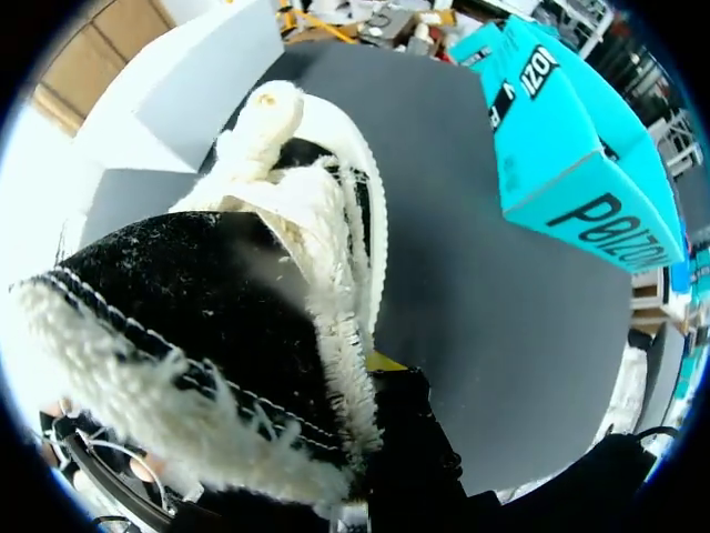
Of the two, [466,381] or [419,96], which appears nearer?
[466,381]

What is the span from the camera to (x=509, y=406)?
0.631 feet

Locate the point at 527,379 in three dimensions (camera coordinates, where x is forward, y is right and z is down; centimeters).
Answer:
(19.7, 20.3, 13.6)

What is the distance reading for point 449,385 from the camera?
0.661ft

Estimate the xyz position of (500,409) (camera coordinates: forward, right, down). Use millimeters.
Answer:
(193, 167, 167)

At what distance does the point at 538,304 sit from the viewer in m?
0.211

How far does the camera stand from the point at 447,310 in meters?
0.215

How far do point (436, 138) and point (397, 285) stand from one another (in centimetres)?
18.6

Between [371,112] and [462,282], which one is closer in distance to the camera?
[462,282]

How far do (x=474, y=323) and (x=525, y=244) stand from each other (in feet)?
0.376

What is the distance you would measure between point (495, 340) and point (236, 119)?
43.6cm

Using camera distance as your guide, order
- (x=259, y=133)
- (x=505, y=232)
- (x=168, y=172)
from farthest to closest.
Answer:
(x=168, y=172), (x=505, y=232), (x=259, y=133)

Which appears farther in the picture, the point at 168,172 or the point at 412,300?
the point at 168,172

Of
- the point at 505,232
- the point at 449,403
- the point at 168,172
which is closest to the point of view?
the point at 449,403

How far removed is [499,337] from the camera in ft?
0.680

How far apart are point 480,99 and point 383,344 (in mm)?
375

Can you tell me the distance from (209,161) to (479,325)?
15.19 inches

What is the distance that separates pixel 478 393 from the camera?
0.651ft

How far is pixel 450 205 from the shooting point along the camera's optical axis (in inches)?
9.13

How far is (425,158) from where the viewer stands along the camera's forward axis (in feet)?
0.795

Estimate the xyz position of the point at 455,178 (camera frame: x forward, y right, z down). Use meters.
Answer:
(0.237, 0.113, -0.097)

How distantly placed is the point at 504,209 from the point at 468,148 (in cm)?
9.0

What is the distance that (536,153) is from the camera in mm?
154
